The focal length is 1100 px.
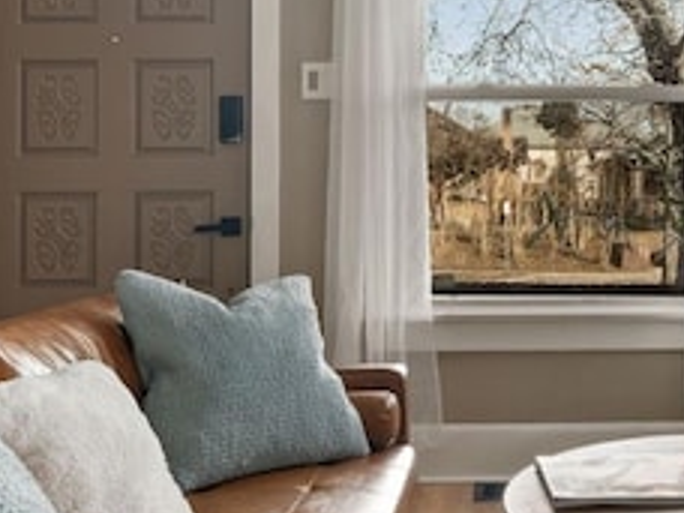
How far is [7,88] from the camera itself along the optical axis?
13.4 feet

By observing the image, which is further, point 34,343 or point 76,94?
point 76,94

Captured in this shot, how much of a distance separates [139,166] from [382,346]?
108cm

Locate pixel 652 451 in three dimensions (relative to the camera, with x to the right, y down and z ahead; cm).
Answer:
(58, 36, 198)

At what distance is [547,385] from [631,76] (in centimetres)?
113

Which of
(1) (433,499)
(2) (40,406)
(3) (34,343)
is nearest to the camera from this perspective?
(2) (40,406)

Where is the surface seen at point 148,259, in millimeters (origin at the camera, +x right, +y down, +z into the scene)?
(-662, 13, 4013)

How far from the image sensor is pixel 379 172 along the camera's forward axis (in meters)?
3.72

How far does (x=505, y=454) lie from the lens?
3.84 meters

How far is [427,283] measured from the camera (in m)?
3.75

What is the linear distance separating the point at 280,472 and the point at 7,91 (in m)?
2.24

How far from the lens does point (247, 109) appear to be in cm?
394

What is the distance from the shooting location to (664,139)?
378 cm

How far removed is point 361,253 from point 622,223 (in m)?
0.93

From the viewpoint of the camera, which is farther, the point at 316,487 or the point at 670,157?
the point at 670,157

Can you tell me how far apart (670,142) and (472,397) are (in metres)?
1.15

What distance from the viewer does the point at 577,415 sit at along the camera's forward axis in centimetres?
382

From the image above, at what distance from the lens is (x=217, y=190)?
3973 millimetres

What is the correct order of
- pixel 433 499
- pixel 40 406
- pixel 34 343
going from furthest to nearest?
pixel 433 499, pixel 34 343, pixel 40 406

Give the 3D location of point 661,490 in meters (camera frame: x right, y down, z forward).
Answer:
(0.51, 0.38, 1.71)

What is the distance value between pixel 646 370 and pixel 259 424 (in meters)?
1.90

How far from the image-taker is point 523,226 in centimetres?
387
